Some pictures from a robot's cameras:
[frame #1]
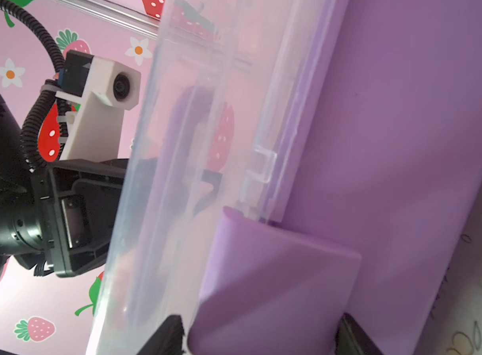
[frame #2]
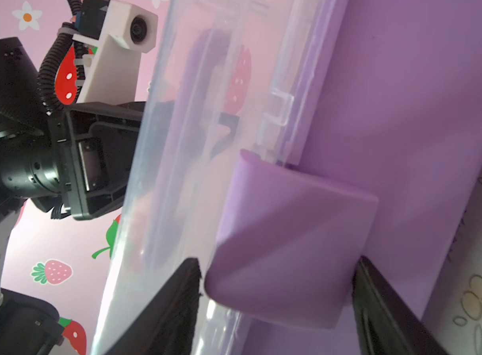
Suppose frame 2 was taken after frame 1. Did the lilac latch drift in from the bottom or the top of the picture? the bottom
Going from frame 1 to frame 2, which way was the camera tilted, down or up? down
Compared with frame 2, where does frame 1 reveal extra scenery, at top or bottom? top
